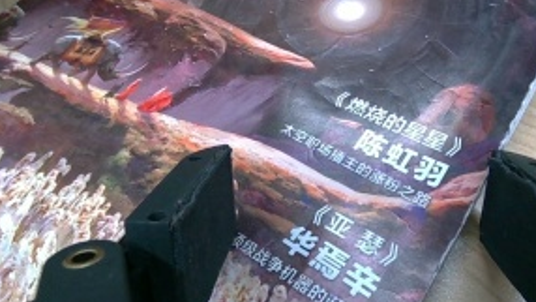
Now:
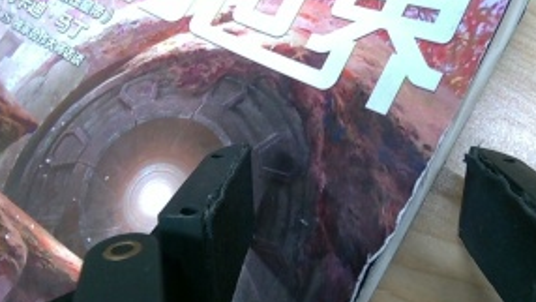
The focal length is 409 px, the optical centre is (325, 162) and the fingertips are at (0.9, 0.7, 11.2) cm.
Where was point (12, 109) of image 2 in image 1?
out of view
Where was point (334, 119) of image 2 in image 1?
out of view
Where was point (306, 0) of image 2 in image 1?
out of view
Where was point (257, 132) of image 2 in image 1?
out of view
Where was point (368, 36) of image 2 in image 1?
out of view
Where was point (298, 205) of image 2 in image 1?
out of view
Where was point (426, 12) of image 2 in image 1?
out of view
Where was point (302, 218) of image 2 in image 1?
[491, 3]
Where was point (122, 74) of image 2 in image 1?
out of view
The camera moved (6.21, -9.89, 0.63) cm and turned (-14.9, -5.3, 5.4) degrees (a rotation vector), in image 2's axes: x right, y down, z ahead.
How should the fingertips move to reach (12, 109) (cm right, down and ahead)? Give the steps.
In image 1: out of view, so can't triangulate
Depth by eye ≈ 13.5 cm
Right of the camera ≈ -10.5 cm
Down from the camera ≈ -1.8 cm
Offset = (right, down, depth) - fingertips = (-10.5, -1.8, 13.5) - (0.9, 0.7, 11.2) = (-11.4, -2.5, 2.3) cm
Is that point where the fingertips would close? no
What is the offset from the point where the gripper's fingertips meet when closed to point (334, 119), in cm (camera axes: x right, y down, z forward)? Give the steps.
In image 1: out of view, so can't triangulate
Depth by eye ≈ 10.2 cm
Right of the camera = (x - centre x) * depth / focal length = (334 - 325) * 10.2 / 409 = 0.2 cm
Down from the camera = (y - centre y) * depth / focal length = (119 - 162) * 10.2 / 409 = -1.1 cm
Offset = (right, down, depth) - fingertips = (0.2, -1.1, 10.2) - (0.9, 0.7, 11.2) = (-0.7, -1.8, -1.0) cm
Is that point where the fingertips would close? no
